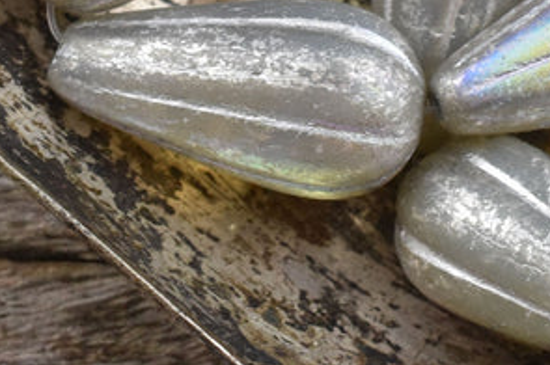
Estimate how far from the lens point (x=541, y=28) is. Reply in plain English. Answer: Seen from the camera, point (x=541, y=28) lies at a depth of 0.124 meters.
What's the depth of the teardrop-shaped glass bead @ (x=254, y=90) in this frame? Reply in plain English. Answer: The teardrop-shaped glass bead @ (x=254, y=90) appears at a camera distance of 0.118 meters.
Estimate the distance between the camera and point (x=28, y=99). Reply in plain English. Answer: The picture puts point (x=28, y=99) at a depth of 0.121 meters.
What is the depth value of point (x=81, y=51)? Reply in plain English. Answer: The depth at point (x=81, y=51) is 0.120 meters.
